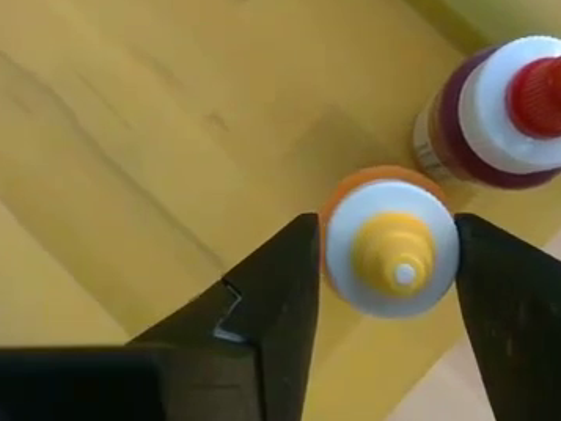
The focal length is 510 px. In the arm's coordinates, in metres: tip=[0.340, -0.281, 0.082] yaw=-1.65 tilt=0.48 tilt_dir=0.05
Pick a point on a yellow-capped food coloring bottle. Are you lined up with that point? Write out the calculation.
Yellow-capped food coloring bottle: at (388, 244)
Spot straight below the gripper: (395, 240)
Error right in the picture ≈ -0.001 m
Error up in the picture ≈ 0.000 m
Picture right, in the arm's axes = (cos(yaw), sin(yaw)) = (cos(-1.65), sin(-1.65)) = (-0.079, -0.997)
Picture up, in the arm's axes = (-sin(yaw), cos(yaw)) = (0.997, -0.079)
Move = error right * picture right + error up * picture up = -0.001 * (-0.079, -0.997) + 0.000 * (0.997, -0.079) = (0.000, 0.001) m
Goal = tip + move = (0.340, -0.281) + (0.000, 0.001) = (0.340, -0.280) m
Distance to move = sqrt(0.000^2 + 0.001^2) = 0.001 m
Lined up (within 0.02 m)? 0.001 < 0.02, so yes
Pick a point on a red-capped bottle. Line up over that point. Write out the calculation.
Red-capped bottle: at (524, 118)
Spot straight below the gripper: (395, 240)
Error right in the picture ≈ 0.026 m
Error up in the picture ≈ 0.025 m
Picture right, in the arm's axes = (cos(yaw), sin(yaw)) = (cos(-1.65), sin(-1.65)) = (-0.079, -0.997)
Picture up, in the arm's axes = (-sin(yaw), cos(yaw)) = (0.997, -0.079)
Move = error right * picture right + error up * picture up = 0.026 * (-0.079, -0.997) + 0.025 * (0.997, -0.079) = (0.023, -0.028) m
Goal = tip + move = (0.340, -0.281) + (0.023, -0.028) = (0.363, -0.309) m
Distance to move = sqrt(0.023^2 + (-0.028)^2) = 0.036 m
Lined up already (within 0.02 m)? 0.036 >= 0.02, so no
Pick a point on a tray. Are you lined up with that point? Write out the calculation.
Tray: at (84, 110)
Spot straight below the gripper: (395, 240)
Error right in the picture ≈ -0.121 m
Error up in the picture ≈ 0.046 m
Picture right, in the arm's axes = (cos(yaw), sin(yaw)) = (cos(-1.65), sin(-1.65)) = (-0.079, -0.997)
Picture up, in the arm's axes = (-sin(yaw), cos(yaw)) = (0.997, -0.079)
Move = error right * picture right + error up * picture up = -0.121 * (-0.079, -0.997) + 0.046 * (0.997, -0.079) = (0.055, 0.117) m
Goal = tip + move = (0.340, -0.281) + (0.055, 0.117) = (0.395, -0.164) m
Distance to move = sqrt(0.055^2 + 0.117^2) = 0.129 m
Lined up (within 0.02 m)? 0.129 >= 0.02, so no
